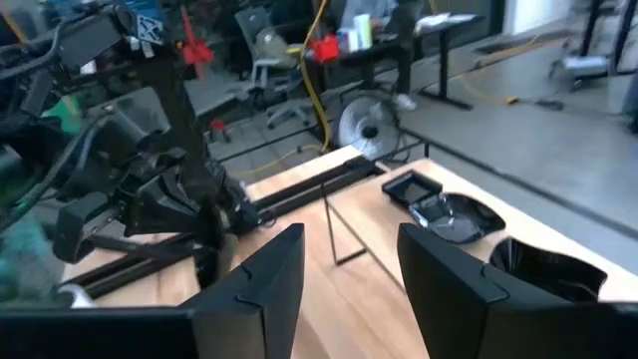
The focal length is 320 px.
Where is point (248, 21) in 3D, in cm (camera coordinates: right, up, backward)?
(-75.9, 157.2, -318.9)

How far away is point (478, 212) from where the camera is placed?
1.304ft

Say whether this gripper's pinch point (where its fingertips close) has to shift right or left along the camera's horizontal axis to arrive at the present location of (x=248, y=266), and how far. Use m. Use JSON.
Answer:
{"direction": "left", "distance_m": 0.028}

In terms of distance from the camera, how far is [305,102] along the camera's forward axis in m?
3.38

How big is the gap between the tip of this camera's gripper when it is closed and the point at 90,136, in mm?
319

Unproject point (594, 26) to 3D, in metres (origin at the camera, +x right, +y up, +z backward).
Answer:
(2.594, 1.475, -3.076)

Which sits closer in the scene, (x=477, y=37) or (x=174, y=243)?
(x=174, y=243)

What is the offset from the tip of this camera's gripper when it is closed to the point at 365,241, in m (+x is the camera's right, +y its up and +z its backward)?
(0.042, -0.063, -0.315)

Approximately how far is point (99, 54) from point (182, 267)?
16.82 inches

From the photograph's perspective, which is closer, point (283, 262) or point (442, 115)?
point (283, 262)

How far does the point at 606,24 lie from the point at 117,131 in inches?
165.98

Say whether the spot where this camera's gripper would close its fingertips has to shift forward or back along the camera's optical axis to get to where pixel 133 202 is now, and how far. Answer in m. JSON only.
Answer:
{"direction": "forward", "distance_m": 0.193}

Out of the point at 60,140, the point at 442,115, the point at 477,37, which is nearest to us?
the point at 60,140

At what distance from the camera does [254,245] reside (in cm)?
67.6

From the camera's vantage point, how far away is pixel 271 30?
3204mm

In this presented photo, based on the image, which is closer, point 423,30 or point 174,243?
point 174,243

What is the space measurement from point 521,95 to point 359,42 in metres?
1.78

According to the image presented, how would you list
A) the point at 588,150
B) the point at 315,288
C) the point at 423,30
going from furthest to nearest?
the point at 423,30, the point at 588,150, the point at 315,288

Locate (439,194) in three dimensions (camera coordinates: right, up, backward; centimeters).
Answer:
(15.3, -2.1, -43.4)

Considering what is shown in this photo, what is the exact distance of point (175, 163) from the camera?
0.39 m

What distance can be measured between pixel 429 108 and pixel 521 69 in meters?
1.32

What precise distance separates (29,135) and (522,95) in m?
3.57

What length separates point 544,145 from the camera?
7.690 feet

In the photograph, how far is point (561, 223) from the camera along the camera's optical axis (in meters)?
1.71

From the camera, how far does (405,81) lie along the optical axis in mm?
3076

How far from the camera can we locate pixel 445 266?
73mm

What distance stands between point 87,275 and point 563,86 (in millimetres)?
3838
